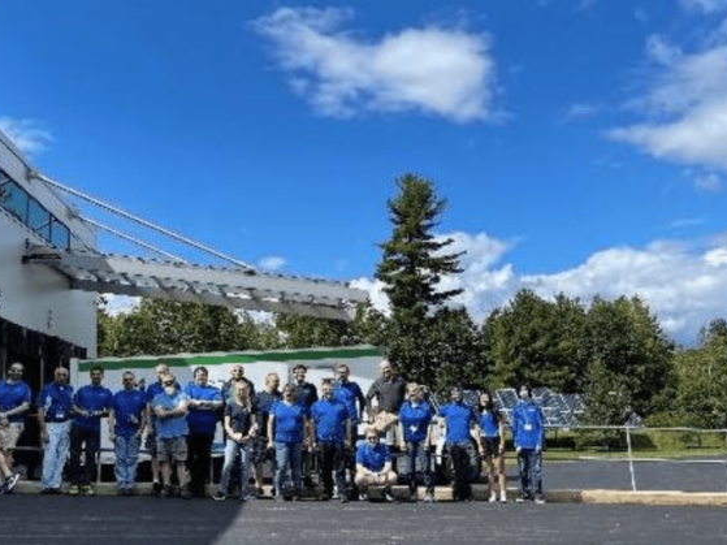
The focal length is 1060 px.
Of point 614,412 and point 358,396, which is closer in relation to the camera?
point 358,396

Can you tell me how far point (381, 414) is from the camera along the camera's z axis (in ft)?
47.9

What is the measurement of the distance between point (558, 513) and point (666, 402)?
57.5 m

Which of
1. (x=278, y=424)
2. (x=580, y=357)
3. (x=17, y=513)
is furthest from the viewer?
(x=580, y=357)

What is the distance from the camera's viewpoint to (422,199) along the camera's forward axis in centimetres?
6626

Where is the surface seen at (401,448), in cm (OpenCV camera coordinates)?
(54, 253, 1528)

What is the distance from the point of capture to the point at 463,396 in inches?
600

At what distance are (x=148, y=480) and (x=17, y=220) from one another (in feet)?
28.8

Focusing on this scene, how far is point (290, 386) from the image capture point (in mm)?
14224

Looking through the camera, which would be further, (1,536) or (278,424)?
(278,424)

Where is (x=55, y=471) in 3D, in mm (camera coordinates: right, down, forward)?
(-4274, 2759, 14714)

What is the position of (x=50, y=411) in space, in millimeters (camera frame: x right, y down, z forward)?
(-4426, 1966, 14987)

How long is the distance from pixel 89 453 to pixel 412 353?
126 feet

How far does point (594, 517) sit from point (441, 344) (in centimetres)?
4071

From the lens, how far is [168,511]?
12.3 meters

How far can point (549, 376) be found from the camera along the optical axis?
69.3 meters

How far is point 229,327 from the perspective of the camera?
57.4 m

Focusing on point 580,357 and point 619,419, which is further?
point 580,357

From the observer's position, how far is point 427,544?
9.73 m

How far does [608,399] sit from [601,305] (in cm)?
3114

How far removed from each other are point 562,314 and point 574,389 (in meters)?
6.65

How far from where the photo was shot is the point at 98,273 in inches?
1043

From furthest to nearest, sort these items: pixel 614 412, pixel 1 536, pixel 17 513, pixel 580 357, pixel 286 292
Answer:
pixel 580 357
pixel 614 412
pixel 286 292
pixel 17 513
pixel 1 536
